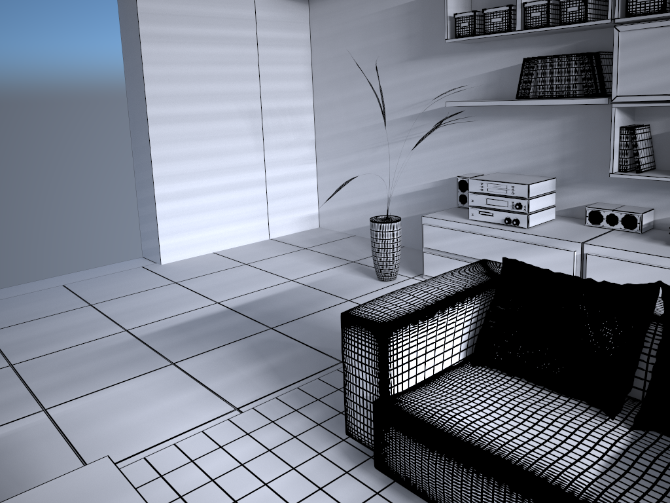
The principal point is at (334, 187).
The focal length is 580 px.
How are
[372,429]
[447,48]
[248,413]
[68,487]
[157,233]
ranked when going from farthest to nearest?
1. [157,233]
2. [447,48]
3. [248,413]
4. [372,429]
5. [68,487]

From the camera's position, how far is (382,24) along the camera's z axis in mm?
4752

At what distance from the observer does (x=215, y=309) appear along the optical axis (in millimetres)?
3631

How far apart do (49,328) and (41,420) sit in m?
1.11

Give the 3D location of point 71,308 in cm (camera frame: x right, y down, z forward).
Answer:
(-171, 79, 375)

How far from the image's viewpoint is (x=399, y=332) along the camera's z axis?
6.33 ft

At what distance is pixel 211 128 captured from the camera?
4.86 meters

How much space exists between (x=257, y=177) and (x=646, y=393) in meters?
3.91

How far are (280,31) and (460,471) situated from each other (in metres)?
4.31

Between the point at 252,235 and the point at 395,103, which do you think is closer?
the point at 395,103

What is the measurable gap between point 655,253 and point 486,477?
186 centimetres

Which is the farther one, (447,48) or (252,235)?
(252,235)

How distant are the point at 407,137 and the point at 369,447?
3.04 meters

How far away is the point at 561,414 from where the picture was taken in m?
1.78

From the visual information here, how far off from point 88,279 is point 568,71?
12.0 ft

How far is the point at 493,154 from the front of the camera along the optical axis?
4.13 m

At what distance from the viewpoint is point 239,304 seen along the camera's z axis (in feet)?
12.2

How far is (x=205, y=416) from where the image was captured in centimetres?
241

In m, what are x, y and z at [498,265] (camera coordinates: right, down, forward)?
(0.70, 0.34, 2.48)

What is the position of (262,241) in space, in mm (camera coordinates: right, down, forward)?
(-670, 496, 5294)

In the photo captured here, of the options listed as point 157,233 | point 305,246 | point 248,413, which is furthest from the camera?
point 305,246

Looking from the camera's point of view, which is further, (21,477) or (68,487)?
(21,477)

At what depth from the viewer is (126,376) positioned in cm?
279
